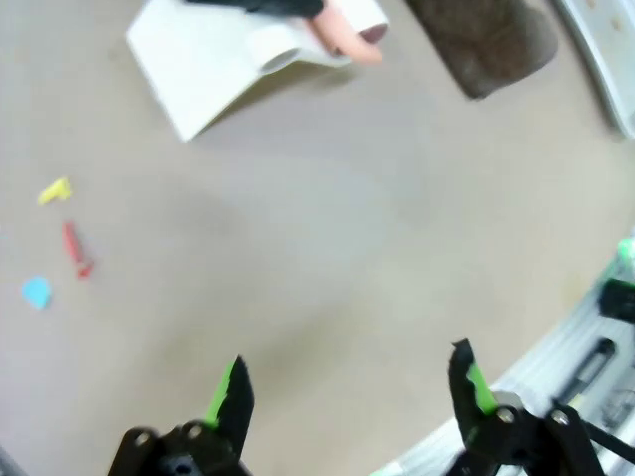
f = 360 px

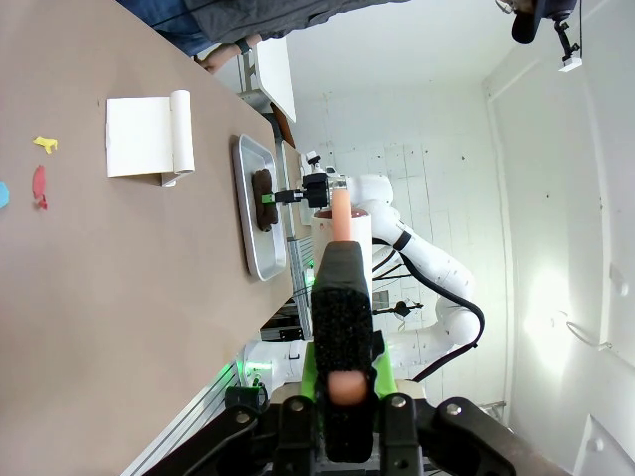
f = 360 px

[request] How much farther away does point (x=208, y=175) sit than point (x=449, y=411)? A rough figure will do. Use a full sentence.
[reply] Subtracting the depth of point (x=449, y=411) from that of point (x=208, y=175) gives 593 millimeters.
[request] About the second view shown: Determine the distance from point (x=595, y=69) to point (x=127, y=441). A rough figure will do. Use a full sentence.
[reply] The real-world distance between point (x=595, y=69) and point (x=127, y=441) is approximately 2707 millimeters.
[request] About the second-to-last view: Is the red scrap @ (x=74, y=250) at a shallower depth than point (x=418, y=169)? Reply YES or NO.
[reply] YES.
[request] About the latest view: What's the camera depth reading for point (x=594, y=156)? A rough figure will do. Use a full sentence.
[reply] The distance between the lens and point (x=594, y=156) is 1887 millimeters.
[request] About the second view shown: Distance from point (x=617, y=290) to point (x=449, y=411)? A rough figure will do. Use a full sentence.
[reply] The straight-line distance between point (x=449, y=411) and point (x=617, y=290) is 2586 millimeters.
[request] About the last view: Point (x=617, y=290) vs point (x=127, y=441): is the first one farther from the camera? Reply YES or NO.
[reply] YES.
